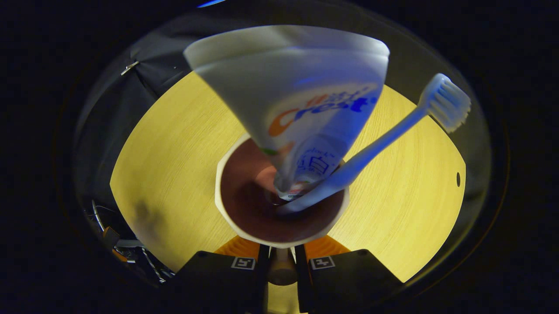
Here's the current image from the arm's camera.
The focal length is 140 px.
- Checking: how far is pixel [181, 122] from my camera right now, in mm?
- approximately 235 mm
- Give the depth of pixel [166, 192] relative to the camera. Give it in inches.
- approximately 7.3 in
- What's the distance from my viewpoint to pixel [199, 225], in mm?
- approximately 168 mm
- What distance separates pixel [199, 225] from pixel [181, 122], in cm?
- approximately 23.2 cm
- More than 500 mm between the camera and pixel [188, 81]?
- no
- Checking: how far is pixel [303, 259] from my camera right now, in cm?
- approximately 6.5 cm
